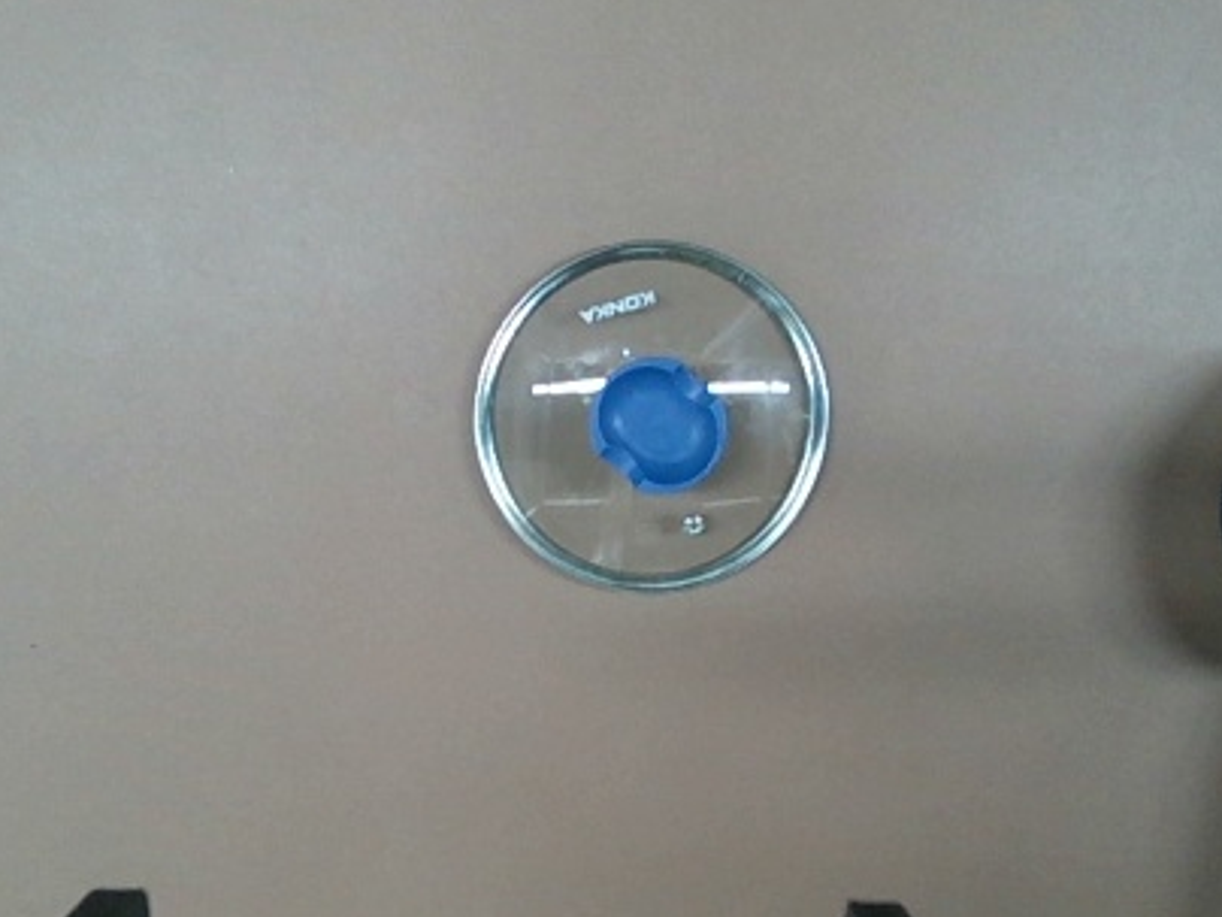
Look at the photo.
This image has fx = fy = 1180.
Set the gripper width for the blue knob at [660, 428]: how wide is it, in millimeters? 61 mm
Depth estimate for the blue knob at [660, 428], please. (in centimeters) 52.0 cm
